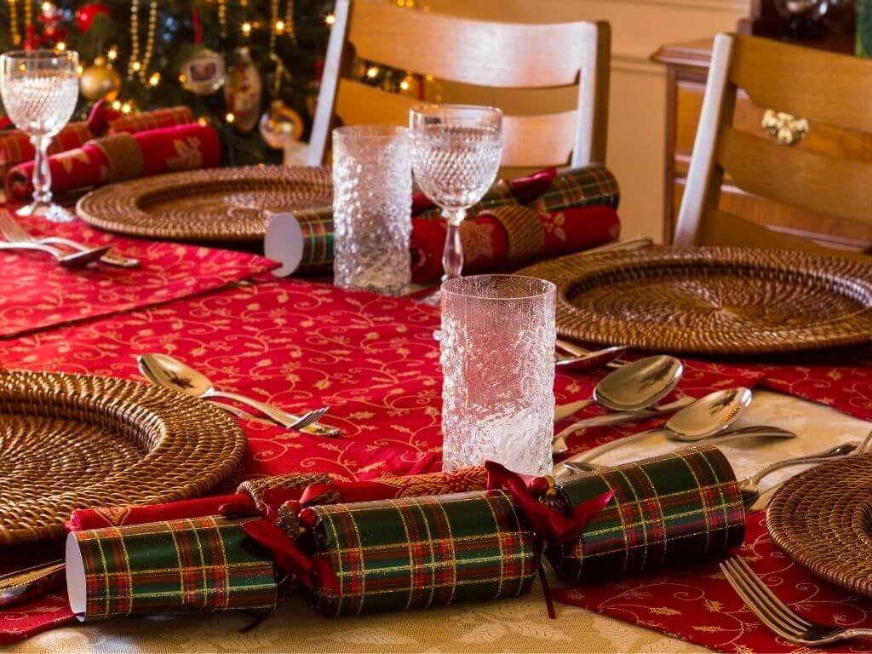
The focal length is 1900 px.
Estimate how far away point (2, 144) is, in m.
2.241
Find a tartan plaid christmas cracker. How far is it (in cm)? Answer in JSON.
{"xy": [496, 197], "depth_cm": 197.2}
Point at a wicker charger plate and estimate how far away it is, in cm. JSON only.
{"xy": [205, 203], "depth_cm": 216.4}
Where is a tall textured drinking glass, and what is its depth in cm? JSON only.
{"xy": [498, 372], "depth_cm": 131.0}
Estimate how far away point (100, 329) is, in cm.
169.1
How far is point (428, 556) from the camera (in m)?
1.166
